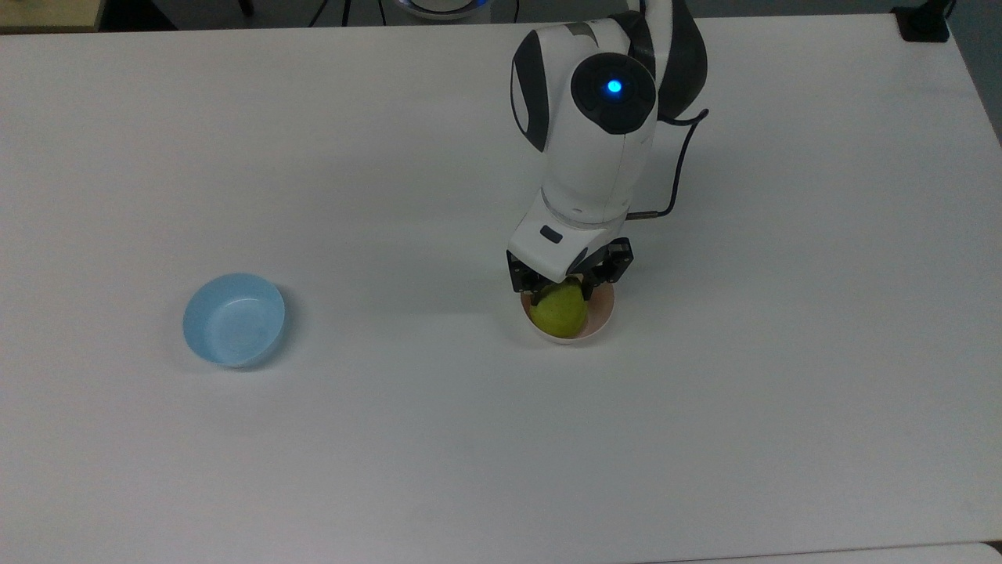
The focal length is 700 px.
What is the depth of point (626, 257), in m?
0.77
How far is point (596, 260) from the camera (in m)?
0.72
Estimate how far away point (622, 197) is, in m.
0.62
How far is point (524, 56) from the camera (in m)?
0.62
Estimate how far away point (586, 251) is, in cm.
65.7
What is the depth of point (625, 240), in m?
0.78
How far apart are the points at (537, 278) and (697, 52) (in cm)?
30.7
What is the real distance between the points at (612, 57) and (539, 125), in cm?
8.9
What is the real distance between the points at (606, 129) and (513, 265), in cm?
24.9
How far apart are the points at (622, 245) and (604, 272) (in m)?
0.05
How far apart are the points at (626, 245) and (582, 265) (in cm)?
8.5
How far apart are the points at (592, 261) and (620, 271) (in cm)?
9.1
